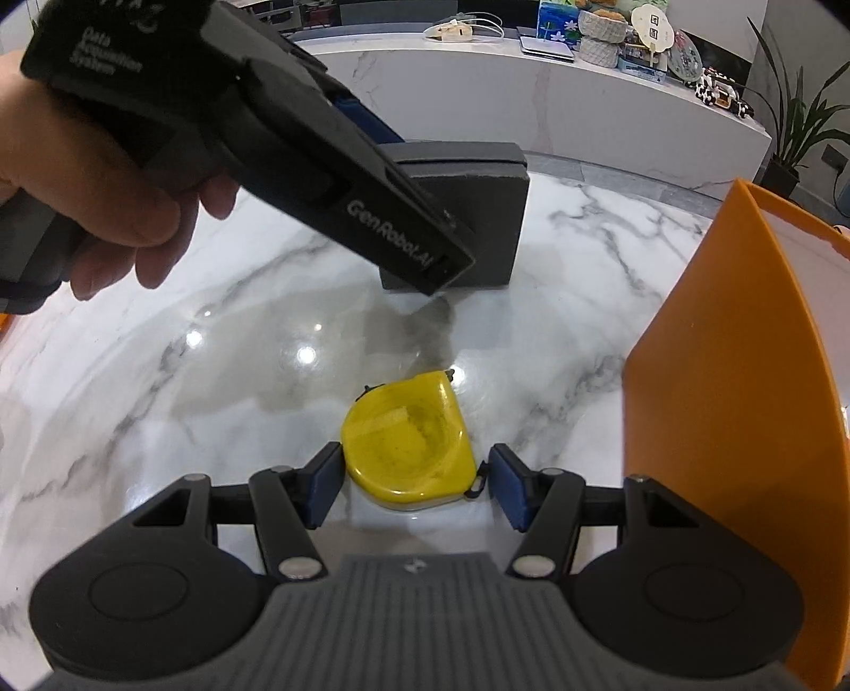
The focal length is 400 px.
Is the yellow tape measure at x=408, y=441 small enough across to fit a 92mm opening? yes
